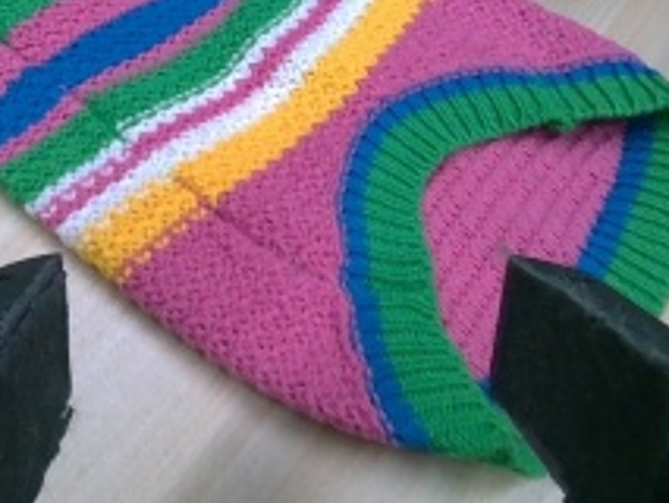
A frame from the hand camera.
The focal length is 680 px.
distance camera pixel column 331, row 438 Roughly 15.4cm.
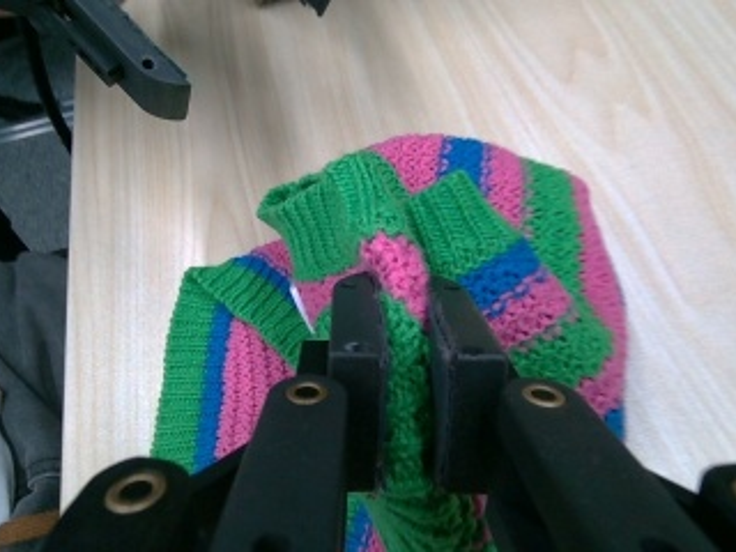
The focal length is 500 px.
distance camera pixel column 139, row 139 Roughly 24.2cm.
